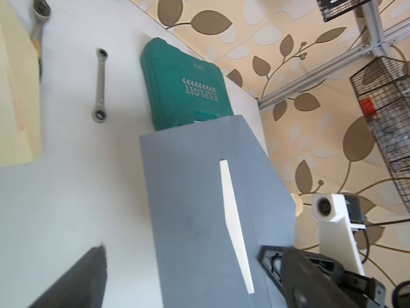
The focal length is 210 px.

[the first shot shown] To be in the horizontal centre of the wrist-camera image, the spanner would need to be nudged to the right.
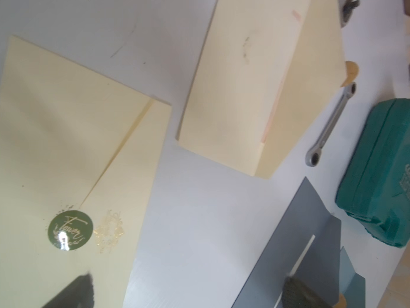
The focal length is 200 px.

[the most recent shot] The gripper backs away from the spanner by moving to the left.
